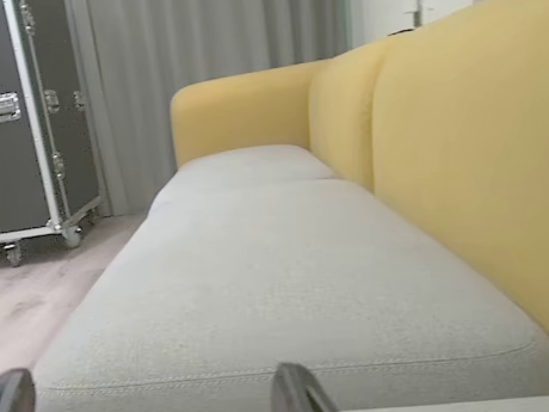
farther object (pixel (18, 112) | pixel (374, 331)): pixel (18, 112)
more remote of pixel (338, 303) and pixel (104, 10): pixel (104, 10)
pixel (25, 56) to pixel (104, 10) straight line: 1.17 metres
measured depth of pixel (25, 56): 2.45 metres
camera depth of pixel (10, 88): 2.44 metres
distance between pixel (18, 112) and pixel (338, 303): 2.19 metres
camera range to pixel (68, 233): 2.72 metres
distance pixel (10, 88) to pixel (68, 233): 0.68 metres
